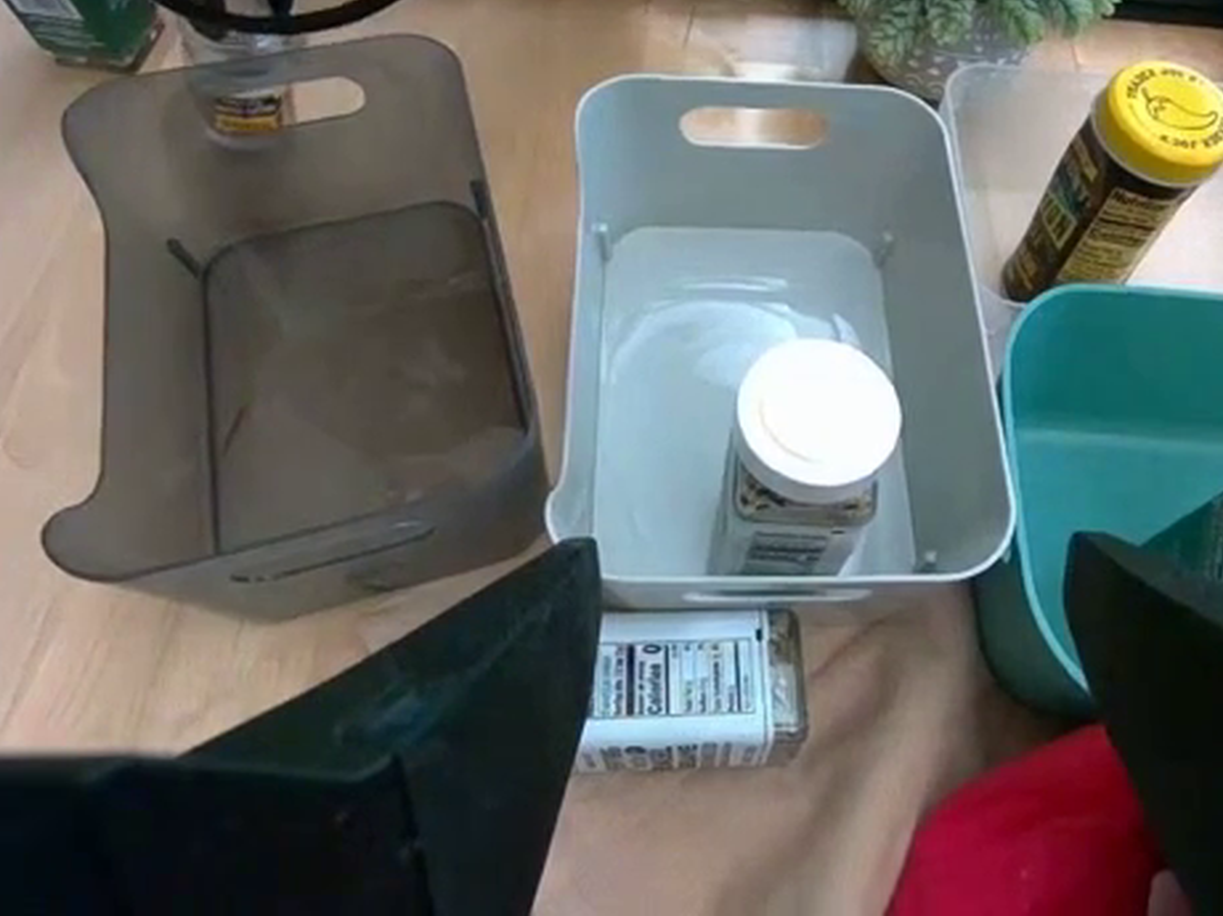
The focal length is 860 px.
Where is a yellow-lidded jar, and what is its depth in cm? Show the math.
Pixel: (1118, 176)
Edge pixels: (1014, 301), (1203, 78)
Apparent size = √((1203 - 1014)² + (301 - 78)²) = 292 px
Physical size ≈ 11.3 cm
Depth = focal length × physical size / apparent size = 860 × 11.3 / 292 = 33.3 cm
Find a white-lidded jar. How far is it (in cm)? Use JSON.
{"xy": [810, 458], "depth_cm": 22.7}
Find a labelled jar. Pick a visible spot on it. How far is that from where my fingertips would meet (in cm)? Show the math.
Where the fingertips would meet: pixel (826, 586), depth ≈ 10.9 cm
Labelled jar: pixel (691, 691), depth ≈ 26.3 cm
Forward = object depth - fingertip depth = 26.3 - 10.9 = 15.4 cm
Right of the fingertips ≈ -2.6 cm
Down from the fingertips ≈ 5.8 cm
Total distance = √(forward² + right² + down²) = √(15.4² + (-2.6)² + 5.8²) = 16.7 cm
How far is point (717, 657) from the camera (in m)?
0.27
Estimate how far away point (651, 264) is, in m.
0.38
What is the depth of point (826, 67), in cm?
45.5
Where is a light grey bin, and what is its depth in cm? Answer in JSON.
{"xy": [667, 333], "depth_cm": 37.2}
